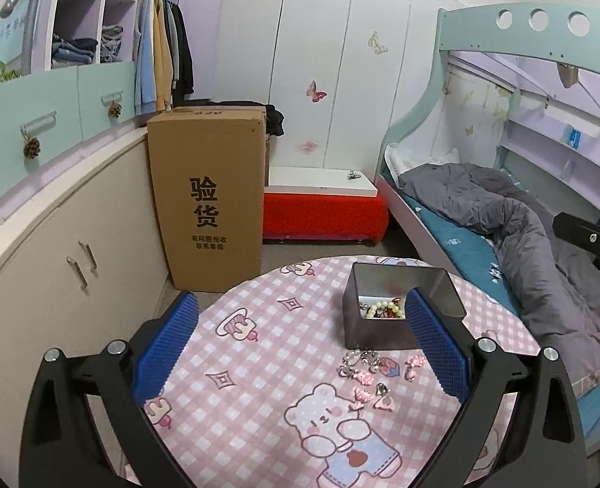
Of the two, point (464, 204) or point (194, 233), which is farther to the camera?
point (464, 204)

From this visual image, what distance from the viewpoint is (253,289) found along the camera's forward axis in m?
0.370

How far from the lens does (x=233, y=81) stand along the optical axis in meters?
1.272

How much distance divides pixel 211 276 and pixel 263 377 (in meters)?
0.985

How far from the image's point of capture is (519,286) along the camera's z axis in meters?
0.697

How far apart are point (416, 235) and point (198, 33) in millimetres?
1586

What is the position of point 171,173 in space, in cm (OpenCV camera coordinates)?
(-47.8, -25.1, 86.8)

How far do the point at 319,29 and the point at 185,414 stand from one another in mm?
1674

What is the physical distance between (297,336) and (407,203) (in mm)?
1222

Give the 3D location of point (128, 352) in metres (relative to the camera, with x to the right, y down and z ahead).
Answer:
(-0.054, 0.036, 0.067)

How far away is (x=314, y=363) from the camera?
287 millimetres

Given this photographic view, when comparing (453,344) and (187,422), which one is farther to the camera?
(187,422)

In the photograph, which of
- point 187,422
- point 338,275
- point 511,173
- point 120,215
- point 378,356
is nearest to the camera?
point 187,422

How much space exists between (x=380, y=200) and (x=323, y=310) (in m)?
1.241

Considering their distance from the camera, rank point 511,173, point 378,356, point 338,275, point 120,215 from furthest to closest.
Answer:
1. point 511,173
2. point 120,215
3. point 338,275
4. point 378,356

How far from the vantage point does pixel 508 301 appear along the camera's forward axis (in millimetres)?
736

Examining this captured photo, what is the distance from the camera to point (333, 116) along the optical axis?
1468 millimetres

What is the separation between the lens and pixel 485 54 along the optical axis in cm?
90.2

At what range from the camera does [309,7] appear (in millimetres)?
1037

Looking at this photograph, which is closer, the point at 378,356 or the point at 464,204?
the point at 378,356

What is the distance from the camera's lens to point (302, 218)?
146.2 centimetres

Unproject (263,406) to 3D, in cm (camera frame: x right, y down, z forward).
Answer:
(-3.8, 17.1, 23.6)

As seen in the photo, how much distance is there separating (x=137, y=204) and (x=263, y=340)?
78.2cm
